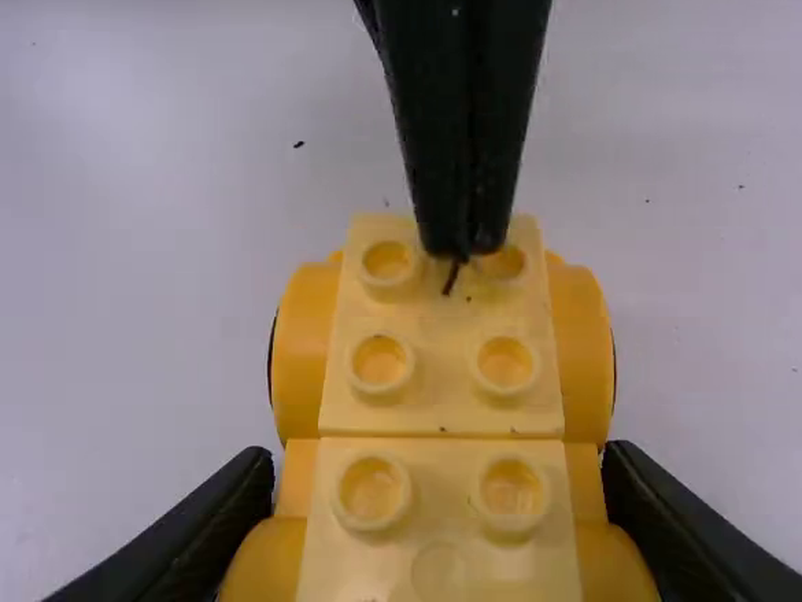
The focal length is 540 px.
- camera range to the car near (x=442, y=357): 72 millimeters
